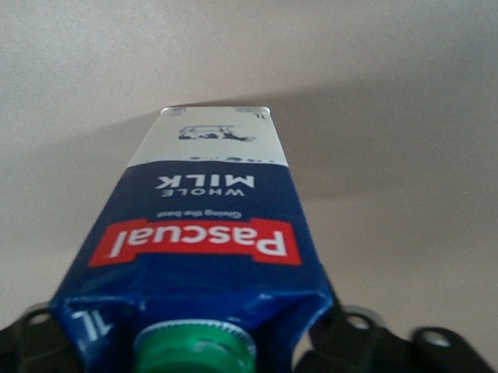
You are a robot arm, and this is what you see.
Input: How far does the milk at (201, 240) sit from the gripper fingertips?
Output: 6.4 centimetres
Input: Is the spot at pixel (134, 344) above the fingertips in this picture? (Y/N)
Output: N
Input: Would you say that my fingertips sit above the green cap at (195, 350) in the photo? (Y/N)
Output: Y
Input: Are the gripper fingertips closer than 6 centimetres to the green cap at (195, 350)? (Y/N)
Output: N
